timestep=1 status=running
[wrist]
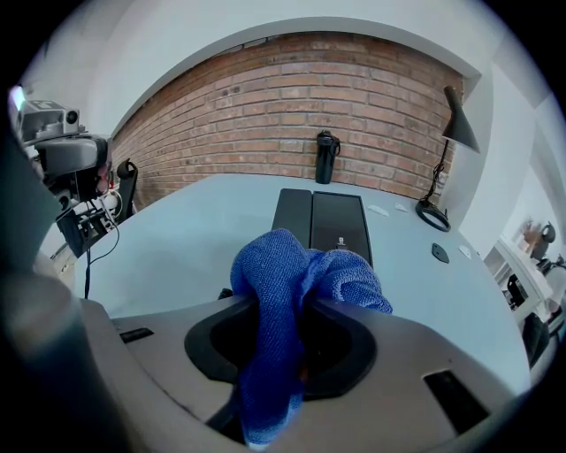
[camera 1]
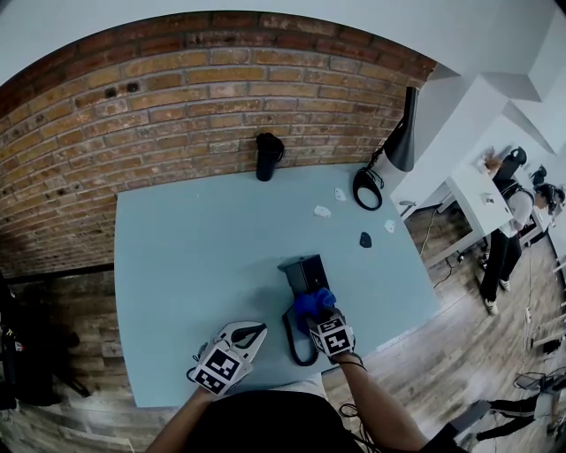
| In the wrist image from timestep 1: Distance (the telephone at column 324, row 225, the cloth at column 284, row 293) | 9.8cm |
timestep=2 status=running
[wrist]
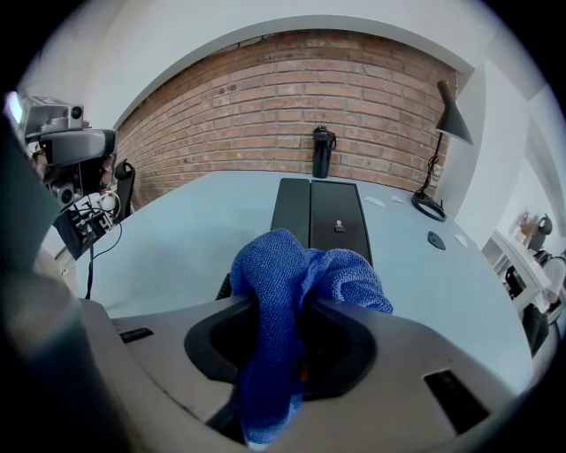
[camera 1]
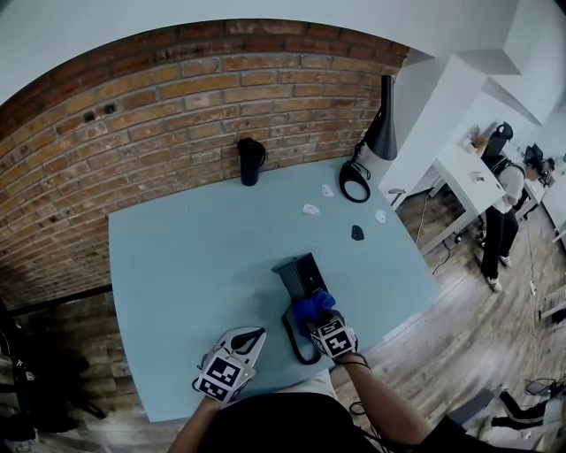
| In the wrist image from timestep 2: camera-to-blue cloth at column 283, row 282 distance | 9.1cm |
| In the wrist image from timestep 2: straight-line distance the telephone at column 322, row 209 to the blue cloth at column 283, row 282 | 11.1cm |
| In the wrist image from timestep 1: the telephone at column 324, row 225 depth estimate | 15.8cm |
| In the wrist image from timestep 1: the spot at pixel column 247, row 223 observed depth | 30.7cm |
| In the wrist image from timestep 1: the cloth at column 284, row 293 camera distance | 8.8cm |
